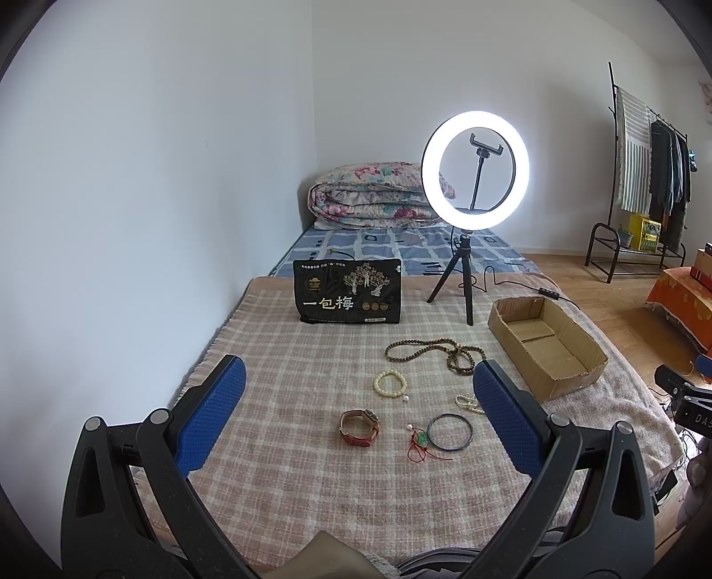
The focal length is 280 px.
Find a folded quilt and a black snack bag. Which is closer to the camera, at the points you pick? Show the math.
Folded quilt: at (374, 196), depth ≈ 133.8 cm
Black snack bag: at (348, 292), depth ≈ 60.7 cm
Compare the depths: 60.7 < 133.8
Closer to the camera: black snack bag
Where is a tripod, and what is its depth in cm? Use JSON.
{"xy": [466, 261], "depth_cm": 60.1}
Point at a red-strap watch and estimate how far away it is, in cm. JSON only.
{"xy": [359, 429], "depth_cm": 37.1}
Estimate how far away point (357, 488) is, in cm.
28.2
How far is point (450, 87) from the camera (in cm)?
141.2
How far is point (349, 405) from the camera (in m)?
0.412
